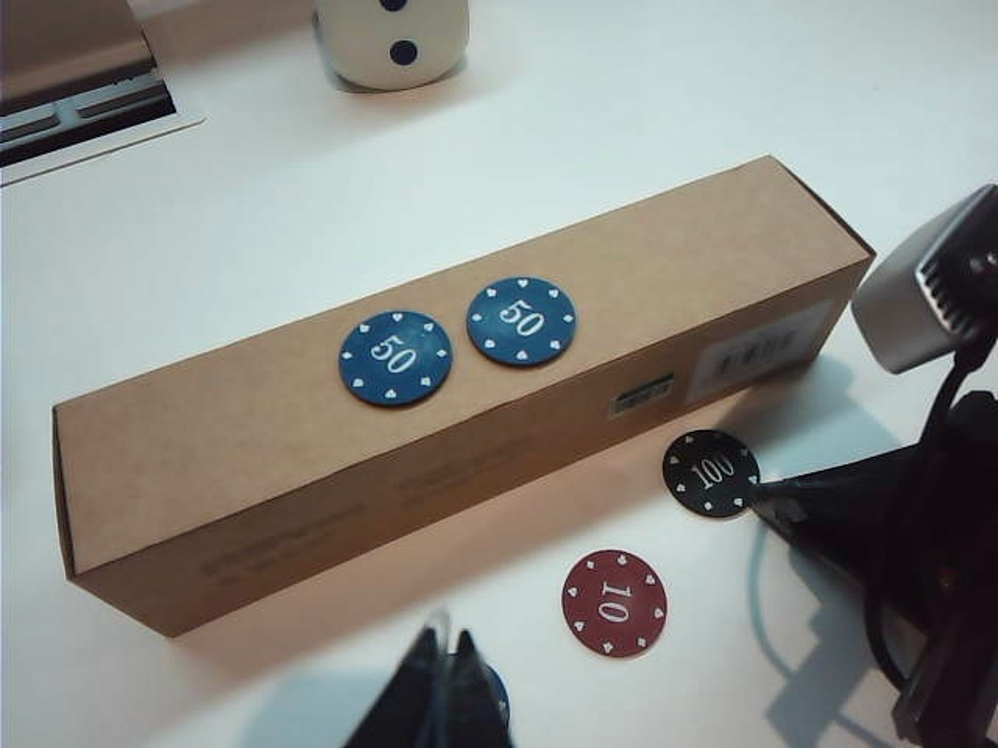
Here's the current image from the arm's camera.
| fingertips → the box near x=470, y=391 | 145 millimetres |
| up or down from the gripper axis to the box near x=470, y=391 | down |
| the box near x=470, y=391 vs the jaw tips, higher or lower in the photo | higher |
